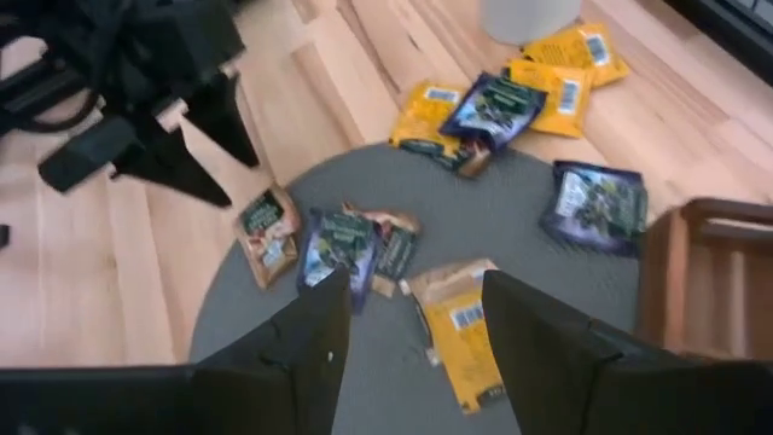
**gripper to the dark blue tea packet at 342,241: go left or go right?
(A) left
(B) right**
(A) left

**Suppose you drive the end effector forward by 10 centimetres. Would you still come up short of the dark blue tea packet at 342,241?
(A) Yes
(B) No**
(A) Yes

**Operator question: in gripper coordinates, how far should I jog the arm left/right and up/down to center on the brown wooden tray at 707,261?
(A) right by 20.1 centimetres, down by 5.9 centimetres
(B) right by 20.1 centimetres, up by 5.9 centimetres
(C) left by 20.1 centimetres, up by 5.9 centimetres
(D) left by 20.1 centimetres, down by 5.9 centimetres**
(A) right by 20.1 centimetres, down by 5.9 centimetres

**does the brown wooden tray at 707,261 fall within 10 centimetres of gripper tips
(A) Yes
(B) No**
(B) No

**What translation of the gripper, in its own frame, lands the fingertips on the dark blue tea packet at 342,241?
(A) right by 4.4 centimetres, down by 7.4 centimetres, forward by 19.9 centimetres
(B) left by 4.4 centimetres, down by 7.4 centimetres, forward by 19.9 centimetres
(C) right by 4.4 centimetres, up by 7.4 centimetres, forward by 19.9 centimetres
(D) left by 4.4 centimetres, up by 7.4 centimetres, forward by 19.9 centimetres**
(B) left by 4.4 centimetres, down by 7.4 centimetres, forward by 19.9 centimetres

